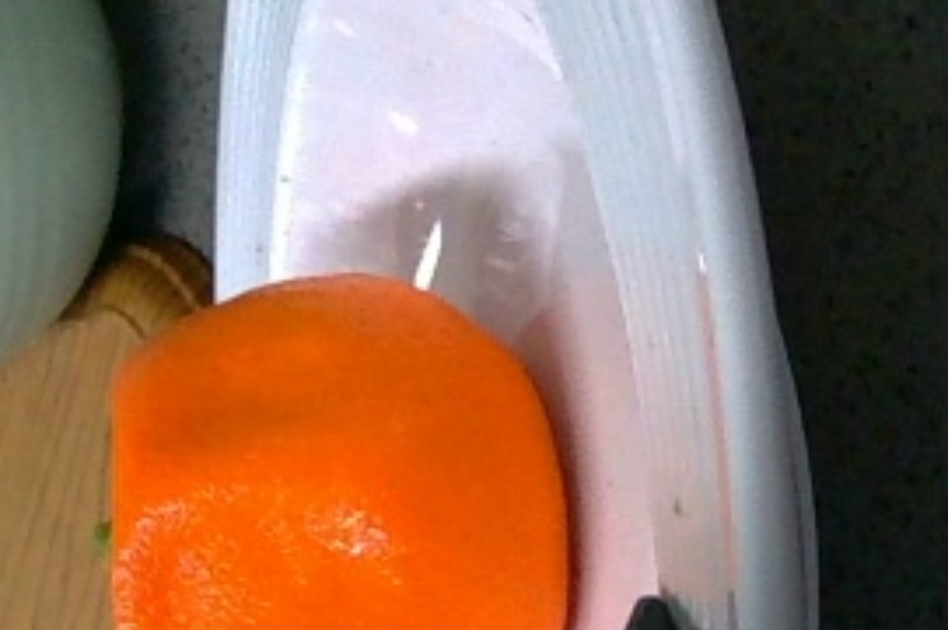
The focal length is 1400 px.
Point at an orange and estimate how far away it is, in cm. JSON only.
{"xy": [341, 561], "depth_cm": 15.4}
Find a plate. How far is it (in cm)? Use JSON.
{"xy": [480, 106], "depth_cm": 18.4}
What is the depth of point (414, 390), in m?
0.163
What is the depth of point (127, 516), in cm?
15.9
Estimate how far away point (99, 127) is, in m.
0.292
